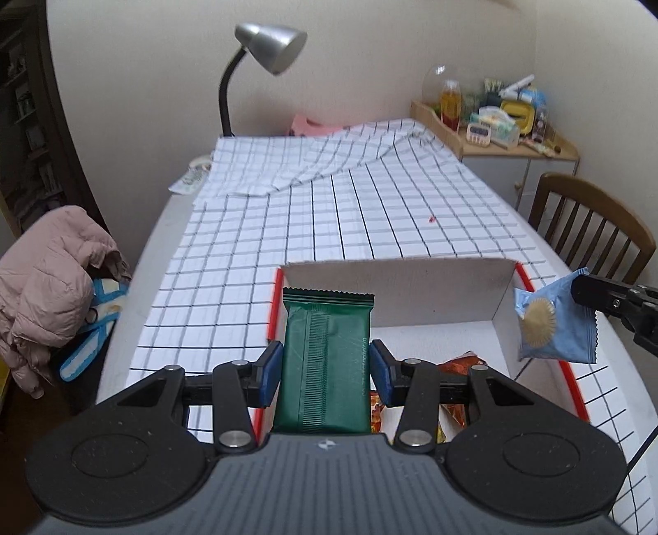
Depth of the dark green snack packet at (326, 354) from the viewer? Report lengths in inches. The dark green snack packet at (326, 354) sits about 5 in away.
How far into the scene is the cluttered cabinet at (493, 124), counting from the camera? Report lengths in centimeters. It's roughly 80 cm from the lens.
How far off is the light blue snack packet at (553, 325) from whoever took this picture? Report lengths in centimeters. Roughly 14 cm from the viewpoint.
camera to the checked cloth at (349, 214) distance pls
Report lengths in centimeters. 60 cm from the camera.
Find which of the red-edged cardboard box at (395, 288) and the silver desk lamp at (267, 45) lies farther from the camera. The silver desk lamp is deeper.
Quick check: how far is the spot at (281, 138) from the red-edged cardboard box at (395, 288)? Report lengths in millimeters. Around 680 mm.
